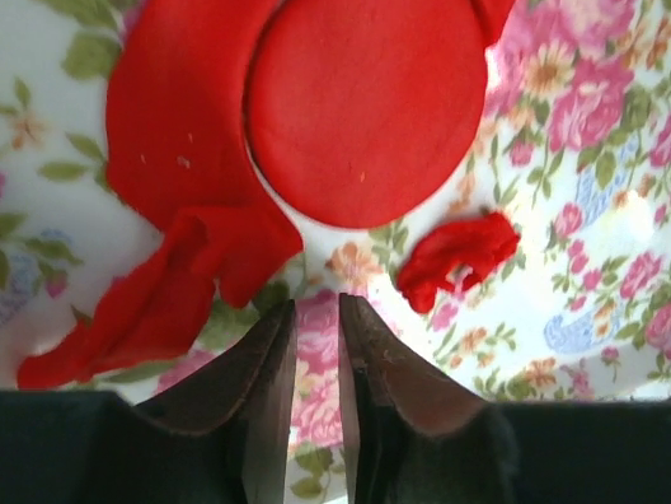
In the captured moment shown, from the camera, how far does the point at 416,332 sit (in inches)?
6.91

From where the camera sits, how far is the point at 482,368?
19.8 centimetres

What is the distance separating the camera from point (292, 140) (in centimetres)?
12.4

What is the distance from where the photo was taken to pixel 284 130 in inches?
4.80

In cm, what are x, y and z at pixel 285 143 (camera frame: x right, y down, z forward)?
(-1.1, -2.5, 12.4)

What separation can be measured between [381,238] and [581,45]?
7.6 cm

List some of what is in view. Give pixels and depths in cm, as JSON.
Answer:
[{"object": "ragged dough", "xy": [176, 131], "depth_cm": 11.6}, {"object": "small scrap", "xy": [458, 256], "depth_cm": 15.9}, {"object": "red wrapper", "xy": [366, 87], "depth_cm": 12.5}]

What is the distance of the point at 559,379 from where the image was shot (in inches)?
8.42

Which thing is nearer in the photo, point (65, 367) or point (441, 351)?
point (65, 367)

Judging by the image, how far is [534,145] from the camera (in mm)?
158

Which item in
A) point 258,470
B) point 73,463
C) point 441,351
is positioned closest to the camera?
point 73,463

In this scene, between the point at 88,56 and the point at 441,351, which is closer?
the point at 88,56

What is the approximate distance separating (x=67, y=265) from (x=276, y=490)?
70 mm

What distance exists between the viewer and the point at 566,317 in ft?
0.66

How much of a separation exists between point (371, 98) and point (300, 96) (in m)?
0.02

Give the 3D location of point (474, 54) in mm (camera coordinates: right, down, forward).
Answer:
(34, -48, 133)

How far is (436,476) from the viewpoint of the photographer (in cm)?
4.7

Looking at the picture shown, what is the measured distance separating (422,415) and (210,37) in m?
0.08
